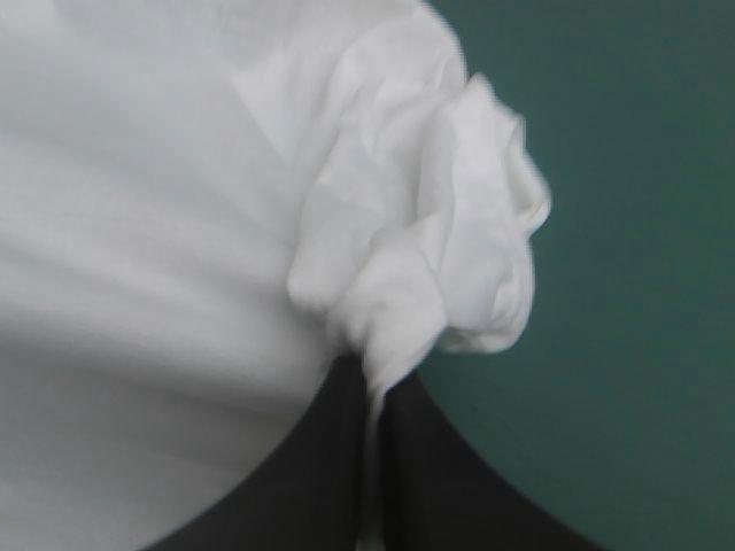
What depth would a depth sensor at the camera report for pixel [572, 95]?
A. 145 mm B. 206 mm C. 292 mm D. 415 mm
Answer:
C
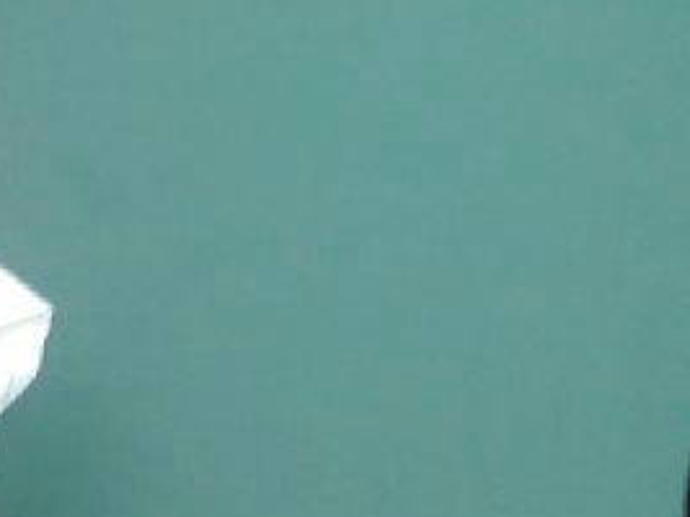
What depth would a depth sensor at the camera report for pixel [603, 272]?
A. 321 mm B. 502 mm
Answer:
A
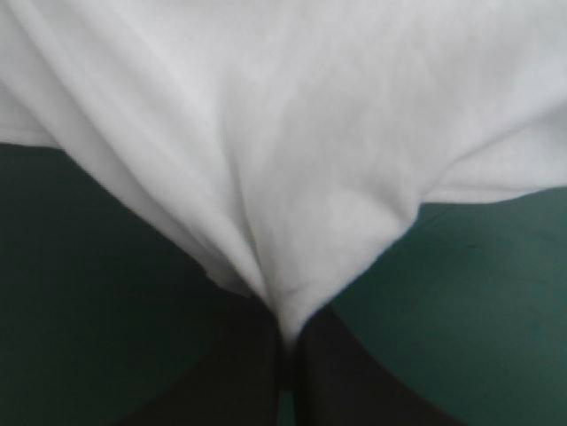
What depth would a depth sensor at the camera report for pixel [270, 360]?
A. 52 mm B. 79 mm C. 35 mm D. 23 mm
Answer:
B
